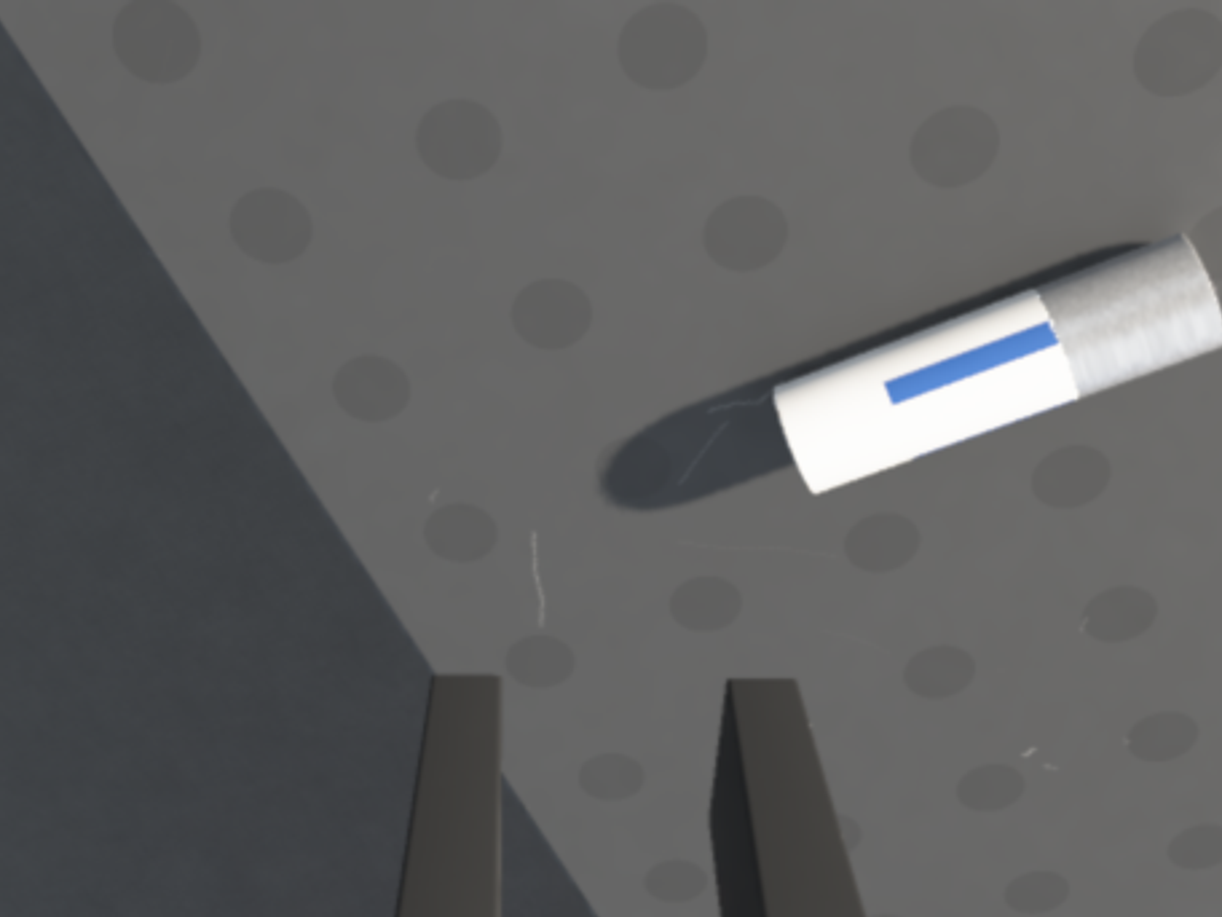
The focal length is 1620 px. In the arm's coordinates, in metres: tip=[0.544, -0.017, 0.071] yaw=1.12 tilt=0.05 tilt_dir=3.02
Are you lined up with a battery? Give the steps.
Battery: at (1003, 363)
Going straight down, the gripper lands at: (582, 174)
Gap right in the image ≈ 0.064 m
Gap up in the image ≈ -0.022 m
Image right, in the arm's axes = (cos(yaw), sin(yaw)) = (cos(1.12), sin(1.12)) = (0.436, 0.900)
Image up, in the arm's axes = (-sin(yaw), cos(yaw)) = (-0.900, 0.436)
Move = gap right * image right + gap up * image up = 0.064 * (0.436, 0.900) + (-0.022) * (-0.900, 0.436) = (0.048, 0.048) m
Target = tip + move = (0.544, -0.017) + (0.048, 0.048) = (0.592, 0.031) m
Distance to move = sqrt(0.048^2 + 0.048^2) = 0.068 m
Lined up (within 0.02 m)? 0.068 >= 0.02, so no
